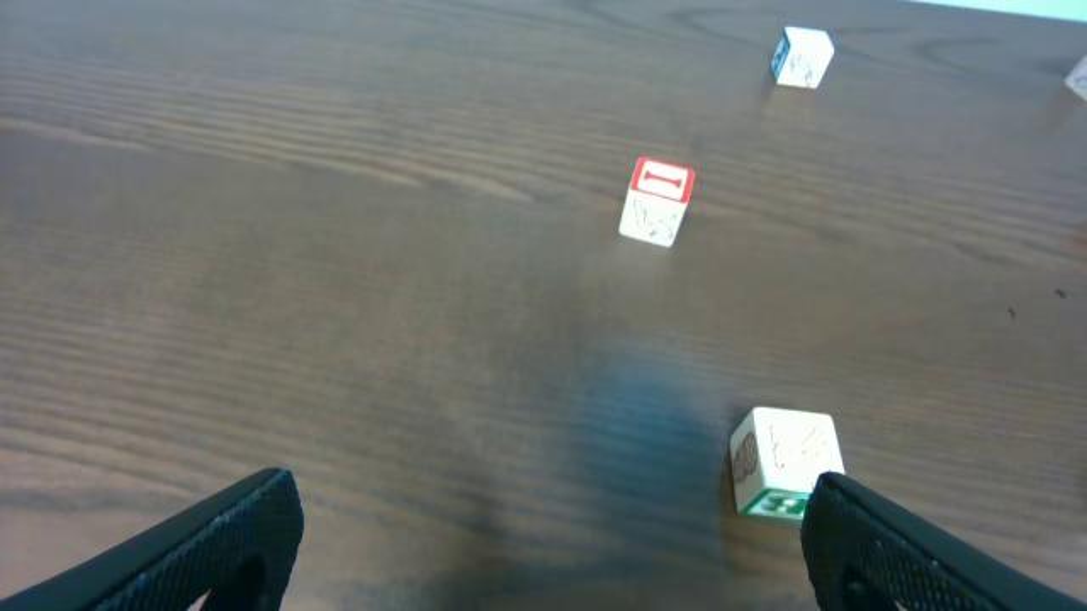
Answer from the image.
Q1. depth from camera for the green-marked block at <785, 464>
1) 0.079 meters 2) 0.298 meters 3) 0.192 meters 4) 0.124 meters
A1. 3) 0.192 meters

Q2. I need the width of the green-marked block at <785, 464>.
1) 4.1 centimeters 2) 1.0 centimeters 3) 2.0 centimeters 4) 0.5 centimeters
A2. 1) 4.1 centimeters

